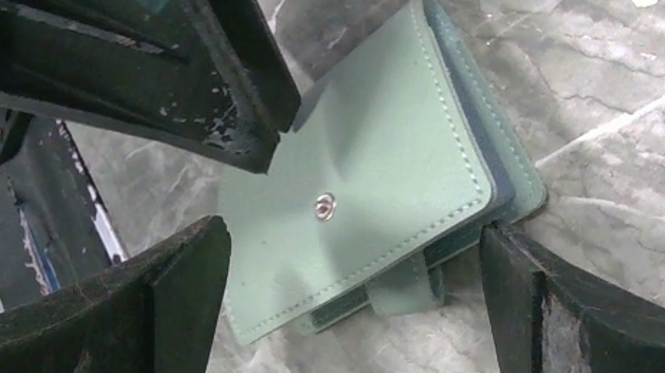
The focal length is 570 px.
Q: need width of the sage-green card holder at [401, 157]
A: Around 0.072m across.
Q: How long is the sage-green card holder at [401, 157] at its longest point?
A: 0.113m, roughly.
